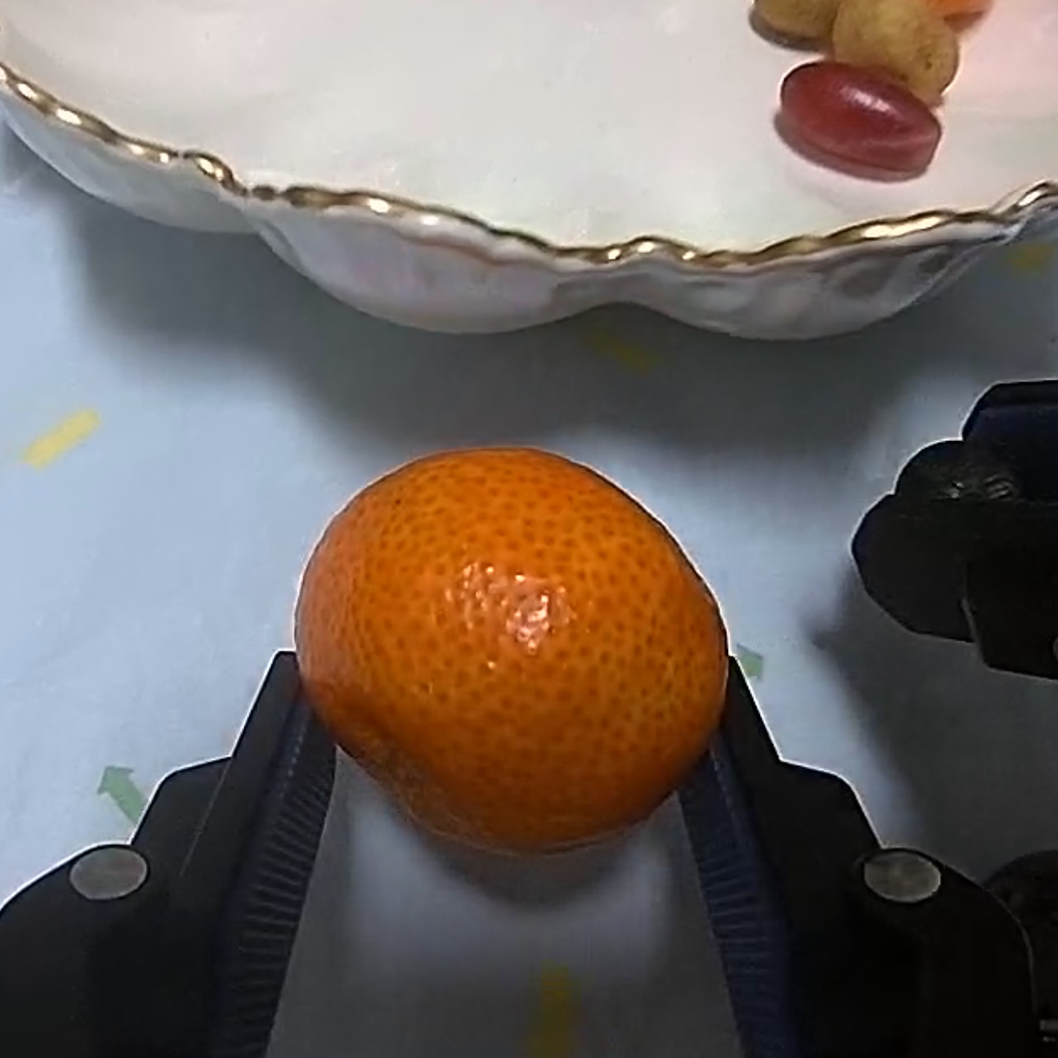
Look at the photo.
<question>I'd like to know the width of the small mandarin at (510, 640).</question>
<answer>From the image, the width of the small mandarin at (510, 640) is estimated at 4.3 cm.</answer>
